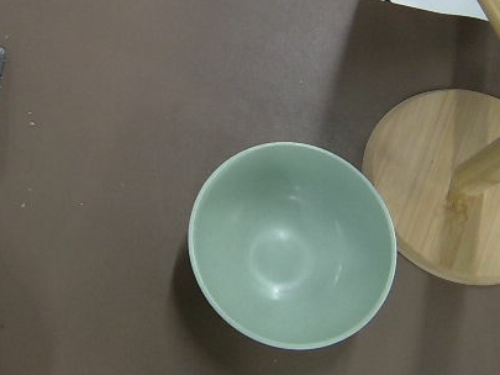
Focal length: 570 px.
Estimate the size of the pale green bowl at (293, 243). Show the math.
Actual size ~ 13.3 cm
Edges: (189, 245), (395, 245)
Size in pixels = 395 - 189 = 206 px
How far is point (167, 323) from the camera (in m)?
0.410
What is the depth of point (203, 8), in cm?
50.4
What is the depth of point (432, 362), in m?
0.393
